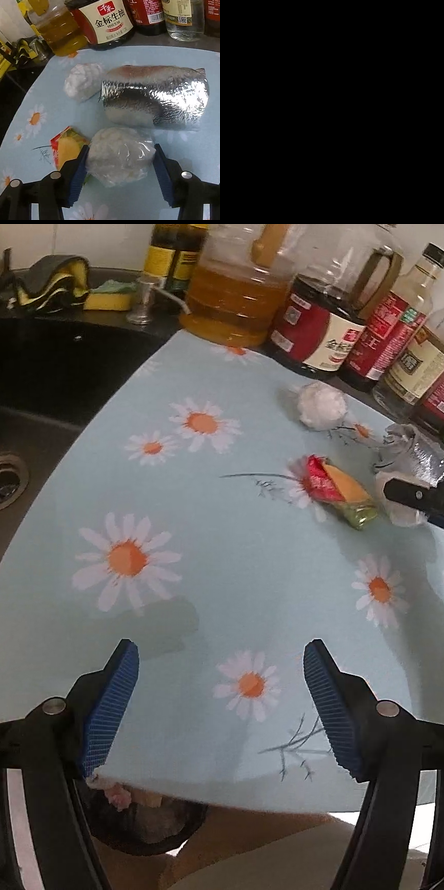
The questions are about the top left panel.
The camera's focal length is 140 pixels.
width of the silver foil bag at [156, 98] (cm)	5
the silver foil bag at [156, 98] distance to camera (cm)	10
distance the red-yellow snack wrapper at [67, 147] to the silver foil bag at [156, 98] (cm)	10
